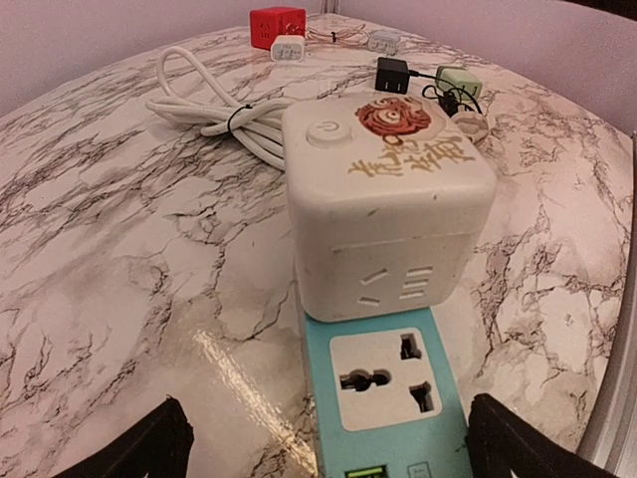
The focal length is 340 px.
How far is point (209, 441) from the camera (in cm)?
11.2
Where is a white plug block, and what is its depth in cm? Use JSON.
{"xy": [289, 47], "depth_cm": 37.6}
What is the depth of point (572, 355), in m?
0.140
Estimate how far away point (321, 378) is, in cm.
10.4
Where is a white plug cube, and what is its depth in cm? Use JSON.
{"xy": [390, 188], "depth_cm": 7.6}
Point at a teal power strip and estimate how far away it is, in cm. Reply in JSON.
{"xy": [425, 447], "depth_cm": 8.9}
